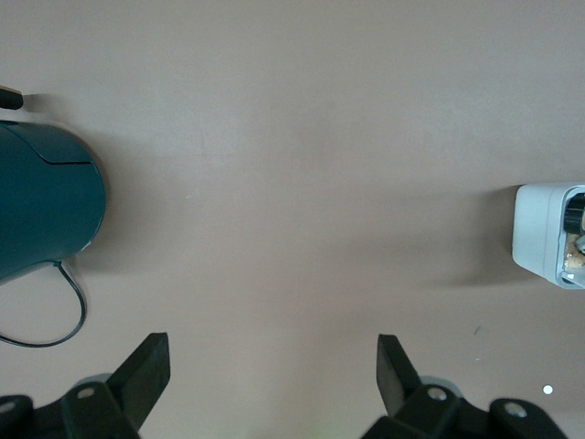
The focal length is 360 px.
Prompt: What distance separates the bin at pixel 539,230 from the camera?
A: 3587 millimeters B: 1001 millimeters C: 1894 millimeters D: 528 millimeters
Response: D

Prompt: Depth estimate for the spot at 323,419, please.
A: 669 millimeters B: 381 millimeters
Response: A

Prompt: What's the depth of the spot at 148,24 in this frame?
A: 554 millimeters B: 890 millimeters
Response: A

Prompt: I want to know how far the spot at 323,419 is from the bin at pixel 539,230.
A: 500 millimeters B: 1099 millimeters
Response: A

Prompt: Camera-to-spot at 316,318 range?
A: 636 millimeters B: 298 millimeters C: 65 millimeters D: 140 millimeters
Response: A

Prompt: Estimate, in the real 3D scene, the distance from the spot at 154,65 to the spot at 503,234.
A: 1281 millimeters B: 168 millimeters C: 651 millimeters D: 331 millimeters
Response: C

